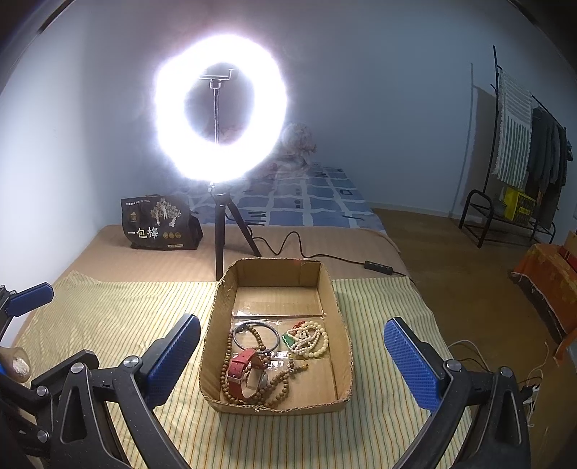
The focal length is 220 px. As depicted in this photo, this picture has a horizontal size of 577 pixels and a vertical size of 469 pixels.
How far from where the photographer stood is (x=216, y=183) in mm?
417

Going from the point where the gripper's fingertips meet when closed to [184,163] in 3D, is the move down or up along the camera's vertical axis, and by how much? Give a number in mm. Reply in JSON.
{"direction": "up", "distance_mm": 208}

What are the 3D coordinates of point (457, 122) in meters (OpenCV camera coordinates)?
(1.434, -1.101, 1.243)

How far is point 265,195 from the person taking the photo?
955 mm

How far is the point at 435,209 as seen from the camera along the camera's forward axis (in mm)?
1712

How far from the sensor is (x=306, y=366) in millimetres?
281

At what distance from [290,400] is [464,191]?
224.3 centimetres

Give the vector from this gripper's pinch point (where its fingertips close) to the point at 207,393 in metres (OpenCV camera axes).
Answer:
(-0.096, 0.129, 0.077)

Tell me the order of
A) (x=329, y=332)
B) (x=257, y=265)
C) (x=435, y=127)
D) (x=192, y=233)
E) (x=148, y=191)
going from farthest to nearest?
(x=435, y=127) → (x=148, y=191) → (x=192, y=233) → (x=257, y=265) → (x=329, y=332)

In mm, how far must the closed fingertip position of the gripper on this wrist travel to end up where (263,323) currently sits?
236

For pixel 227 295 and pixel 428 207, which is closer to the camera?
pixel 227 295

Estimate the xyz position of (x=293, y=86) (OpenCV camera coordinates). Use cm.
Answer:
(2.1, -118.8, 128.3)

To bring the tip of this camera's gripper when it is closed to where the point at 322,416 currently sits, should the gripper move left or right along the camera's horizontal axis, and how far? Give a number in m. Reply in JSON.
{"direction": "right", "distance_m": 0.041}

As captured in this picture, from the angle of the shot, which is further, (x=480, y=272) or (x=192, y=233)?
(x=480, y=272)

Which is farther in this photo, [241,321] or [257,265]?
[257,265]

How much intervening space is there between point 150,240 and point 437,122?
2.044 metres

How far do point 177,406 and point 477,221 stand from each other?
255.7cm

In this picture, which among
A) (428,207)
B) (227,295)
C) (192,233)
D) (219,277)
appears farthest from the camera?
(428,207)

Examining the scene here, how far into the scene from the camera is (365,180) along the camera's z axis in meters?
1.654

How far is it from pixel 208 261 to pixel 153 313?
19.4 cm

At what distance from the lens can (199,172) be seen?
0.383 m

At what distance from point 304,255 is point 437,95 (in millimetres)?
1840

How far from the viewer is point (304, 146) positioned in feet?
3.516

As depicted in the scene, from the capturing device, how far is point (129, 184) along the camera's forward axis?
2.409 ft

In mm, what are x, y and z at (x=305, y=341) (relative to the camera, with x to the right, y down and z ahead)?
(24, 137, 315)

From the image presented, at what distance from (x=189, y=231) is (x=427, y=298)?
0.993 m

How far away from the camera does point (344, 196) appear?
979 mm
